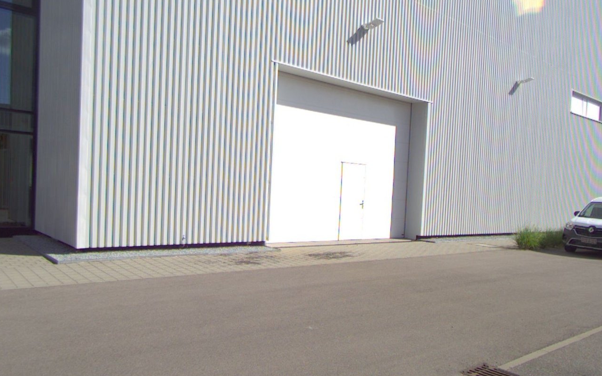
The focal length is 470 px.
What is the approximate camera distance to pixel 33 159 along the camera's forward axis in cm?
1113

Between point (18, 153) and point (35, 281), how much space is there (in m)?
6.26

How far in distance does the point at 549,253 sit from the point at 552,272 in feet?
11.7

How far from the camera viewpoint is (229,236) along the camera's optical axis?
35.3 feet

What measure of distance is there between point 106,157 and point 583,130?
24.3 m

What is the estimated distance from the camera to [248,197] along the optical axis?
11.1 meters

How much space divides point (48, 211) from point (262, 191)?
4910 millimetres

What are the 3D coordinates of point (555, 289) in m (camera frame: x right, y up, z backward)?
(4.49, -1.74, -8.69)

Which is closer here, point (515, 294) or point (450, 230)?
point (515, 294)

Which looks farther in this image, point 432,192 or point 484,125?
point 484,125

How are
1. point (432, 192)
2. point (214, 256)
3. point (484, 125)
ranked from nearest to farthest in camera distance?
1. point (214, 256)
2. point (432, 192)
3. point (484, 125)

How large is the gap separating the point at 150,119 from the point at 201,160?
144cm

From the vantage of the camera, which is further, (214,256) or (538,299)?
(214,256)

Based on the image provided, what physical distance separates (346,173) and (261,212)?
3.89 metres

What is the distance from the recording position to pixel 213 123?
10.3 m

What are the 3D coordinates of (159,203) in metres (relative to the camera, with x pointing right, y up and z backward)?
(-2.99, -0.31, -9.54)

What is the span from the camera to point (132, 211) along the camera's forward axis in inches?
361

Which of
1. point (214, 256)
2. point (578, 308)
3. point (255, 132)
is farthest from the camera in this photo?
point (255, 132)

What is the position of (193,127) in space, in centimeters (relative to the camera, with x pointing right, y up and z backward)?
(-236, 127, -1004)

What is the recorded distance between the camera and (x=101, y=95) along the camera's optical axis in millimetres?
8644

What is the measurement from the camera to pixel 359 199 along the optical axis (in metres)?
14.8

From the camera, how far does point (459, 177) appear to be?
1735cm

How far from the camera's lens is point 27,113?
11428 millimetres
